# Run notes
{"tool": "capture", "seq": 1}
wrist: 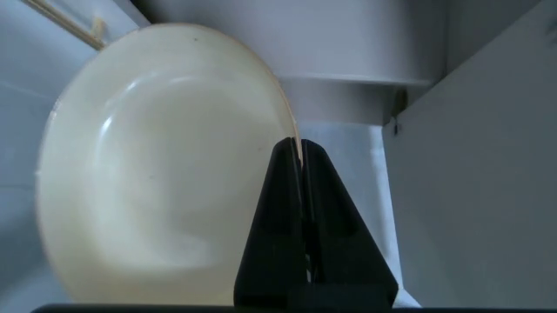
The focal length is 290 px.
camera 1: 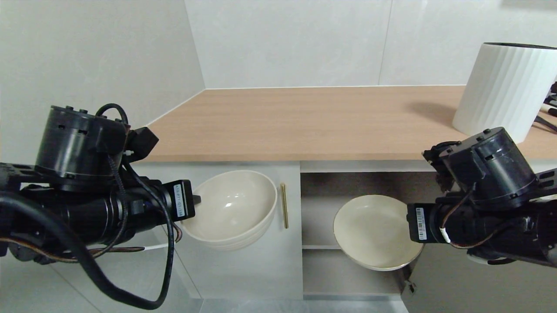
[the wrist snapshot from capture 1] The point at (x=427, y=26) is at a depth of 18.0 inches.
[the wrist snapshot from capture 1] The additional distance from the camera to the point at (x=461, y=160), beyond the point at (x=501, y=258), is 2.5 inches.
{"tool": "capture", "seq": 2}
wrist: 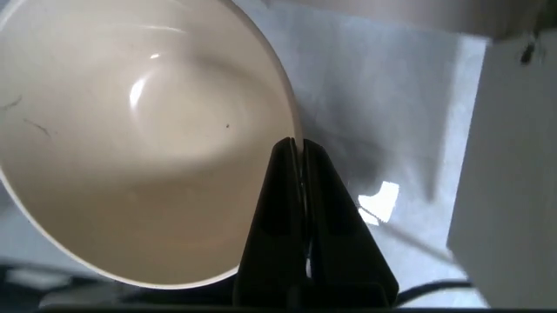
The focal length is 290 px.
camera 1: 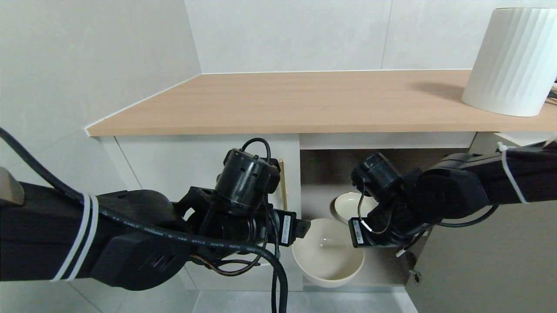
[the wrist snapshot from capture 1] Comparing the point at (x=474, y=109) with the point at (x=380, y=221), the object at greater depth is the point at (x=380, y=221).
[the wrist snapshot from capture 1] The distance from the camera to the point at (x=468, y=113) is 14.3 inches.
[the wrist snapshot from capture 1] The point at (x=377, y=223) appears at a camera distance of 32.0 inches.
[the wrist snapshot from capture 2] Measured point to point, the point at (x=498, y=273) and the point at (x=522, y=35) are 14.3 inches apart.
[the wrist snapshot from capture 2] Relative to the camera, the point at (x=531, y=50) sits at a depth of 15.6 inches.
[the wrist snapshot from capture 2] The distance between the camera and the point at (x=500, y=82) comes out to 18.1 inches.
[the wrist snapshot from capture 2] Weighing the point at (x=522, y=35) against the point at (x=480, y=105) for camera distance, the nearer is the point at (x=522, y=35).
